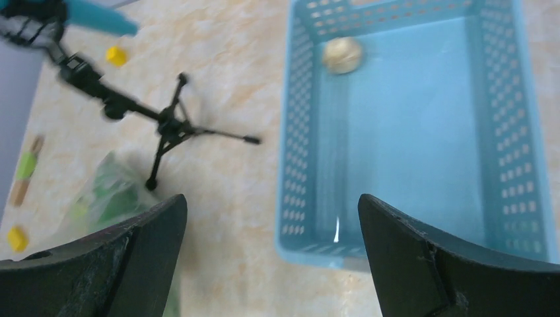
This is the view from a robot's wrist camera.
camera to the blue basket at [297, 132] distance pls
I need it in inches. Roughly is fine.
13 in
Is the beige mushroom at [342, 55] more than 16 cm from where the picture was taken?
Yep
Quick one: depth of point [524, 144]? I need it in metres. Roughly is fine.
0.22 m
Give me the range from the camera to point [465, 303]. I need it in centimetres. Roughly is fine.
7 cm
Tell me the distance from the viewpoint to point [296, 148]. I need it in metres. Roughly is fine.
0.31 m
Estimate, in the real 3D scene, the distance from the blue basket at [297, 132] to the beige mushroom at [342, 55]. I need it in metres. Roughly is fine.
0.11 m
